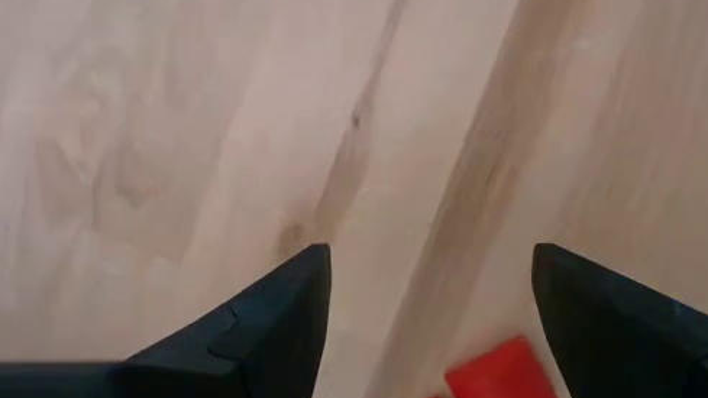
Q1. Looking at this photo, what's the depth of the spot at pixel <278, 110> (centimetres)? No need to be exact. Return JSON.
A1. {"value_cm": 19}

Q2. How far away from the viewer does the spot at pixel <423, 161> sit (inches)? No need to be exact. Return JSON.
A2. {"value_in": 7}

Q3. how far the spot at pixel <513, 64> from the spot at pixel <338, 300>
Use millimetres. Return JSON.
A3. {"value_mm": 121}

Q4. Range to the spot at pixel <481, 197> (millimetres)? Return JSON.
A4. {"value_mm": 190}

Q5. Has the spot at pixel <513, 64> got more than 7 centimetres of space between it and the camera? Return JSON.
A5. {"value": true}

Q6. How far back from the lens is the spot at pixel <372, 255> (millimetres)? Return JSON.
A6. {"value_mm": 197}

